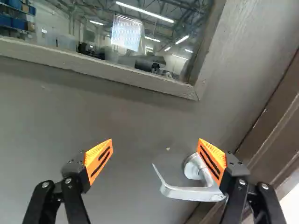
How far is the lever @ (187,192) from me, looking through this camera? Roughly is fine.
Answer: 19 cm or so.
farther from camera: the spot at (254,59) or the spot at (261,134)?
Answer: the spot at (261,134)
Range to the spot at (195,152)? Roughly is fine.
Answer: It's about 24 cm away.
